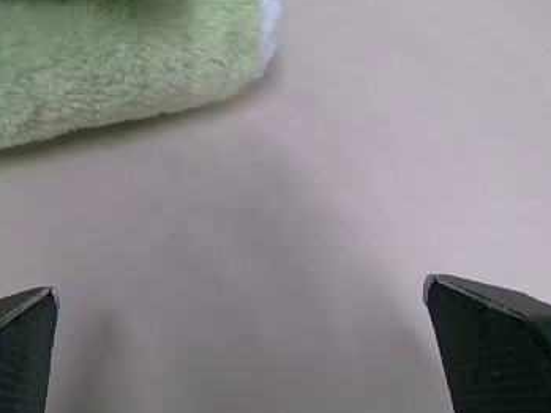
**Question:** Need depth of the surface at (161, 404) from the camera. Tell me briefly.
**Answer:** From the viewpoint of this photo, the surface at (161, 404) is 0.111 m away.

**Question:** Work out how far the surface at (393, 234) is from the camera's viewpoint. Tell me briefly.
**Answer:** The range from the camera to the surface at (393, 234) is 0.157 m.

**Question:** the depth at the surface at (174, 82)? Tell me briefly.
**Answer:** Relative to the camera, the surface at (174, 82) sits at a depth of 0.150 m.

